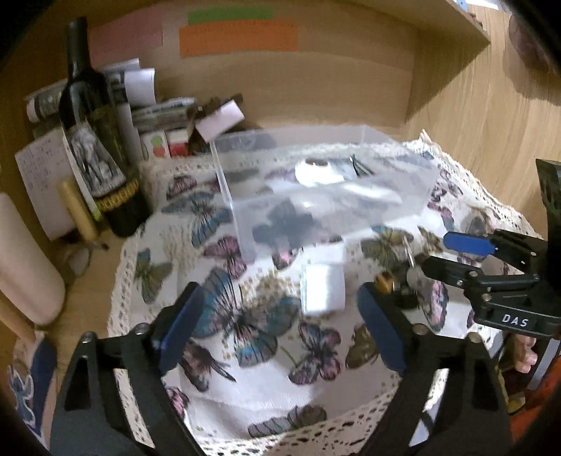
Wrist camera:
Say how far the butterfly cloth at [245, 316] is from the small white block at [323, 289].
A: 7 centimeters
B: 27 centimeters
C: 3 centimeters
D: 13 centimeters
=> A: 7 centimeters
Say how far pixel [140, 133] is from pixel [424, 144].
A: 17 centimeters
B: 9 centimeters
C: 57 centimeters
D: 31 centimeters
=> C: 57 centimeters
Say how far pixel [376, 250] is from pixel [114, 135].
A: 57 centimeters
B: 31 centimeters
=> B: 31 centimeters
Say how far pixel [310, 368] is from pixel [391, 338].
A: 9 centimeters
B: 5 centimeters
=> A: 9 centimeters
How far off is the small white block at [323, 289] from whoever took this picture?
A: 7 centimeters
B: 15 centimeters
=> B: 15 centimeters
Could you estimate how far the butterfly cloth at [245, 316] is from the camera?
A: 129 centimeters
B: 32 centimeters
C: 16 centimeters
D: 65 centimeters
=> C: 16 centimeters
